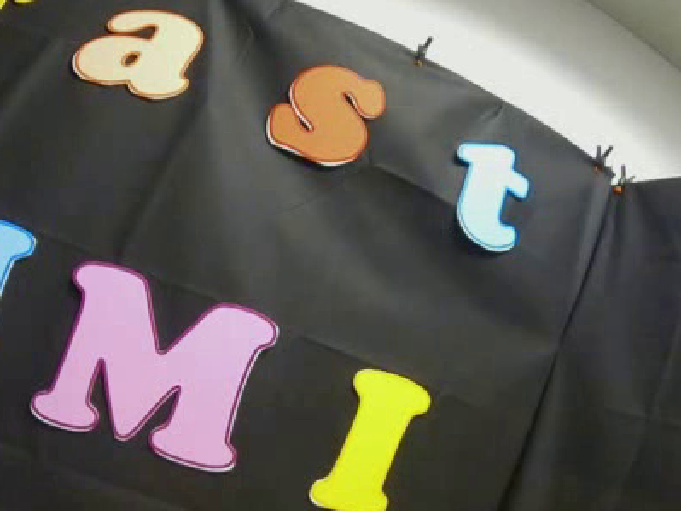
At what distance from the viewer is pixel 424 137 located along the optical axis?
116.8cm

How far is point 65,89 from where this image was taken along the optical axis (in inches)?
35.85

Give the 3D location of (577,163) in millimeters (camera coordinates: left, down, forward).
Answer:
(-610, -303, 1339)

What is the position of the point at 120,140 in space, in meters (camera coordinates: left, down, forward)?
(0.396, -0.255, 0.935)

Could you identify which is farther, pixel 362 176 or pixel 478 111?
pixel 478 111

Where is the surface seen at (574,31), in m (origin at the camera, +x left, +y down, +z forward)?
(-0.802, -0.967, 1.709)

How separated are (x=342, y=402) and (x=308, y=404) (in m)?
0.06

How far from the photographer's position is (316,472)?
2.953 feet

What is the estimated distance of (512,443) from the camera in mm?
1057

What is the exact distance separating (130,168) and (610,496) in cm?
111.5

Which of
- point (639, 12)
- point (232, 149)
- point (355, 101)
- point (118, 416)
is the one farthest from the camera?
point (639, 12)

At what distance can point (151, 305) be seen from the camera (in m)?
0.89

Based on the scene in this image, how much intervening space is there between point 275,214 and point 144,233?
9.45 inches

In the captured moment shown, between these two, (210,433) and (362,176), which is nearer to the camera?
(210,433)

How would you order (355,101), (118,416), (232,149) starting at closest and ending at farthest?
(118,416), (232,149), (355,101)

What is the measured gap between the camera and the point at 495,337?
1.10 meters

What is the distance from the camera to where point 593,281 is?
4.042 ft

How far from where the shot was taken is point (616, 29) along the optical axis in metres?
1.85

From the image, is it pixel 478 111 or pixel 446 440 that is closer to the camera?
pixel 446 440

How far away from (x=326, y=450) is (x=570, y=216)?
34.06 inches

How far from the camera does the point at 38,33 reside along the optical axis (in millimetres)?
899

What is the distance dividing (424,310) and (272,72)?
63.1 centimetres

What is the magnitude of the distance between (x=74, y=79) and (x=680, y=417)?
134.0 cm
